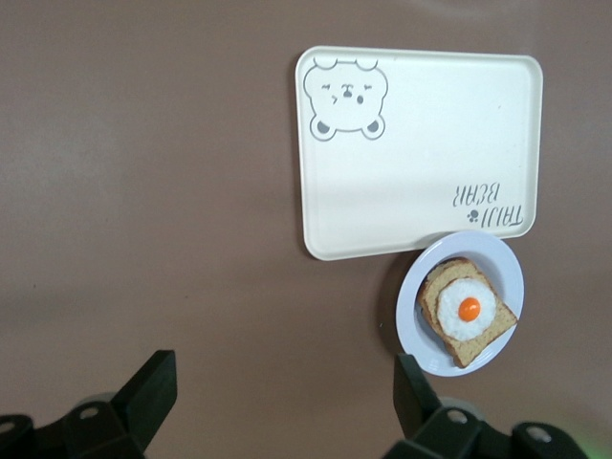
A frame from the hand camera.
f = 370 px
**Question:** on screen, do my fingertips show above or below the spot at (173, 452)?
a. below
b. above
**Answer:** b

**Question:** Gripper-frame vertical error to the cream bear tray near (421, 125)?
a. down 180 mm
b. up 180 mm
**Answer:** b

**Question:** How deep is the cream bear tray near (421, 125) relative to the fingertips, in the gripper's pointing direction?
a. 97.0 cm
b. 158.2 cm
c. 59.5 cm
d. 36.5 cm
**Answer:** d

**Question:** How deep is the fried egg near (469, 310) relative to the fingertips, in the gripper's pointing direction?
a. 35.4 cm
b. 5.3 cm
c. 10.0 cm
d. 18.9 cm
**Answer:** a

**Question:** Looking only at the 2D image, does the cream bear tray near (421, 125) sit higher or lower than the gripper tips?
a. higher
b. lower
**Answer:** a

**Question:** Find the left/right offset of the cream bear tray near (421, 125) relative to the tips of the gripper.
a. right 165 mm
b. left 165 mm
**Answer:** a

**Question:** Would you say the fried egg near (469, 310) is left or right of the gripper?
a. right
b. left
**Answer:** a

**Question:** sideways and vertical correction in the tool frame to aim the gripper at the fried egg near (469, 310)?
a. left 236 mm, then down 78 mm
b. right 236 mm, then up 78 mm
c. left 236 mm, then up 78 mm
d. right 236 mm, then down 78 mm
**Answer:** d

